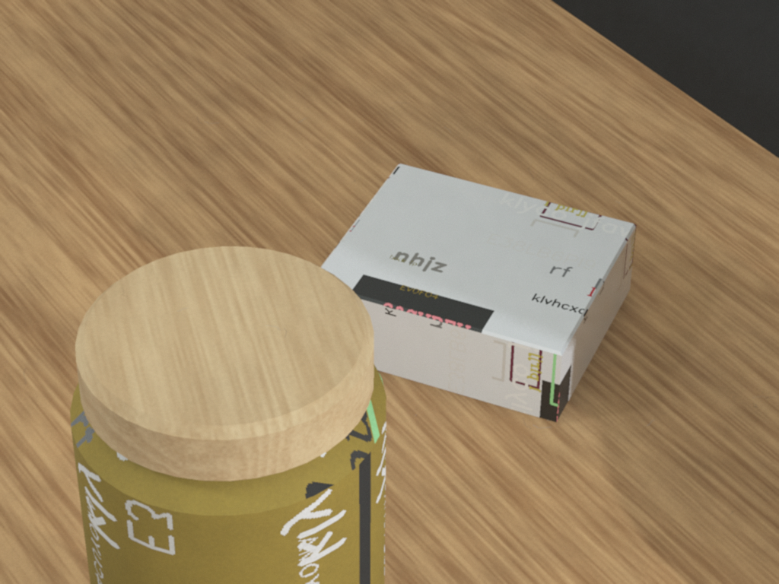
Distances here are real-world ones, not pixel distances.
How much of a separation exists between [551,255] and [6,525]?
7.43 inches

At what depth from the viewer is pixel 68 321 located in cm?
65.4

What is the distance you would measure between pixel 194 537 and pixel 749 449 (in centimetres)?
25.3

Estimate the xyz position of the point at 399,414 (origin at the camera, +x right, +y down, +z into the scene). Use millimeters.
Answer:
(3, 38, 619)

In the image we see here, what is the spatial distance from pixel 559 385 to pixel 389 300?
59 millimetres

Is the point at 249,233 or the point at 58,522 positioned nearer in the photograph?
the point at 58,522

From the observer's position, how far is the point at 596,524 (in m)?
0.58

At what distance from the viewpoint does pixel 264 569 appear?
0.41 m

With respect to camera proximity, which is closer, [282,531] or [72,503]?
[282,531]

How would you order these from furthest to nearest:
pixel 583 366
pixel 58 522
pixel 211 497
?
pixel 583 366, pixel 58 522, pixel 211 497

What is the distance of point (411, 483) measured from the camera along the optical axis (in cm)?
59.6

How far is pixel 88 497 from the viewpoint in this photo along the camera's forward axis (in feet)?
1.37

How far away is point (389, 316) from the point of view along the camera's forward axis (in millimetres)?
619

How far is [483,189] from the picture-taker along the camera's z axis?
26.12 inches

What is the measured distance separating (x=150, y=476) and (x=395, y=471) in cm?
20.5

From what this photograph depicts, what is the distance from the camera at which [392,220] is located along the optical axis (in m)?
0.65

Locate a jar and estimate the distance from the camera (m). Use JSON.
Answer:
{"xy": [230, 425], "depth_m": 0.390}

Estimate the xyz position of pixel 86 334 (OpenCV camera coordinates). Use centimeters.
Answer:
(-6.2, 0.9, 41.1)
